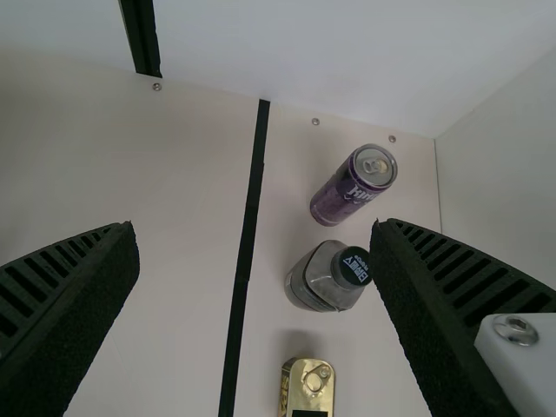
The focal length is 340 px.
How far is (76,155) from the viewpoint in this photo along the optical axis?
18.08 inches

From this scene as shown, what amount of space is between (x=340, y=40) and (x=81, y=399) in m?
0.53

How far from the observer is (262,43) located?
45.4 cm

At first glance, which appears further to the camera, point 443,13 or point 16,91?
point 16,91

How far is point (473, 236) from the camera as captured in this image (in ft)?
1.61

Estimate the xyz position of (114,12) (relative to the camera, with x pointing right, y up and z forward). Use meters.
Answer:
(-0.208, 0.248, 0.428)

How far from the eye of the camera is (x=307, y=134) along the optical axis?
55.6 cm

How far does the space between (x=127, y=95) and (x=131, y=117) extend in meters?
0.04

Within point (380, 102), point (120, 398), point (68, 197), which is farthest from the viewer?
point (380, 102)

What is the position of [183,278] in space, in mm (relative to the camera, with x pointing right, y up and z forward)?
(-122, -91, 438)

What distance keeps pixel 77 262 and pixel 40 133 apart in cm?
47.3

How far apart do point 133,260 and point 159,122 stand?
437mm

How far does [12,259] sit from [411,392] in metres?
0.53

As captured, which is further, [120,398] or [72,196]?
[72,196]

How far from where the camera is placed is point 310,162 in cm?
54.0

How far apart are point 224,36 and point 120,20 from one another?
135 mm

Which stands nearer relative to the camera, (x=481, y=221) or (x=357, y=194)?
(x=357, y=194)

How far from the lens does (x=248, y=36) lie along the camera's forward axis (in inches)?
17.58

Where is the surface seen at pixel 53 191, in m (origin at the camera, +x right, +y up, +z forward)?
(-0.291, 0.021, 0.437)

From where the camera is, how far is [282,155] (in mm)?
532

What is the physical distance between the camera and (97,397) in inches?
14.80

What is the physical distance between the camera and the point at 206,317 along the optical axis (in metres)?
0.43

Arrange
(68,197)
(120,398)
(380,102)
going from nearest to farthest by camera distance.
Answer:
(120,398)
(68,197)
(380,102)
